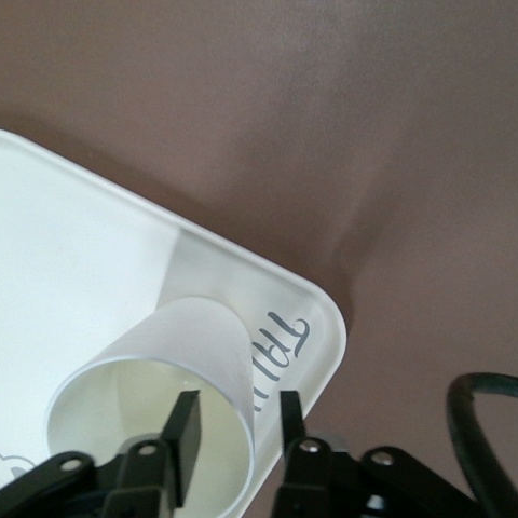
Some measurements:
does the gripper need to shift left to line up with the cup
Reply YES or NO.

YES

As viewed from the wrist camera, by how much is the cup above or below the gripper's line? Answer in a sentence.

Nudge it 1.0 in up.

